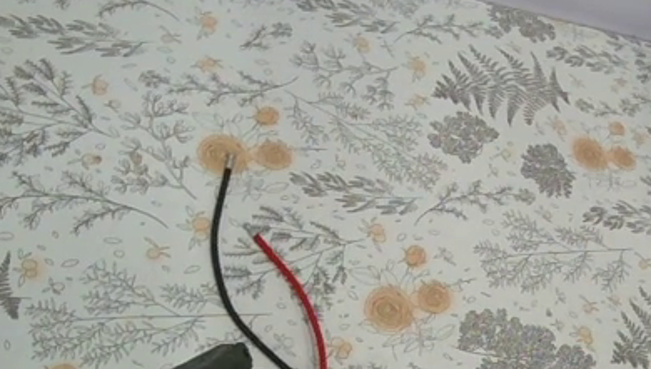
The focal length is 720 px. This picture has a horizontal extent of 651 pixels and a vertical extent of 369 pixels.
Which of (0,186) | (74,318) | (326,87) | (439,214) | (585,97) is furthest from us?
(585,97)

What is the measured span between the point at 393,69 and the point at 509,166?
0.144 metres

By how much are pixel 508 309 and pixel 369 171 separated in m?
0.169

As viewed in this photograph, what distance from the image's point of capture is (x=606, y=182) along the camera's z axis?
2.257 feet

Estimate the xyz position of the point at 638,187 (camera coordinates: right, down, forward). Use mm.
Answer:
(319, 1, 695)

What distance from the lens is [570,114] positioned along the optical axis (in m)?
0.726

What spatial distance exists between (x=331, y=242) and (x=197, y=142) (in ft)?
0.436

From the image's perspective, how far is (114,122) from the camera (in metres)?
0.605

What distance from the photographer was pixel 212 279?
550 millimetres

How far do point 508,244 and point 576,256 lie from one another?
70mm

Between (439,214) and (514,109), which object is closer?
(439,214)

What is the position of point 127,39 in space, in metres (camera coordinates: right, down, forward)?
(-0.157, -0.117, 0.650)

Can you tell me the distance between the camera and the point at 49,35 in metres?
0.634

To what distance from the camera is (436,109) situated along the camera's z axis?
2.256 feet

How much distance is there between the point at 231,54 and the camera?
26.26 inches

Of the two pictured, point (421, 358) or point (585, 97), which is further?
point (585, 97)

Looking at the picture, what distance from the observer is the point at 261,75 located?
2.170 ft

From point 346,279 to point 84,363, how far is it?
19.2 cm

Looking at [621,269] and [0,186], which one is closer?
[0,186]

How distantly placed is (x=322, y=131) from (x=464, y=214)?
0.469ft

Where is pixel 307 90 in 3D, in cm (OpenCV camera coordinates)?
(-1.2, -8.1, 66.4)

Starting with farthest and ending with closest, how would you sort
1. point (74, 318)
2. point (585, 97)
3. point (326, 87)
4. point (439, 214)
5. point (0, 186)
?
point (585, 97)
point (326, 87)
point (439, 214)
point (0, 186)
point (74, 318)

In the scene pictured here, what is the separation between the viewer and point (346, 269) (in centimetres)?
57.7
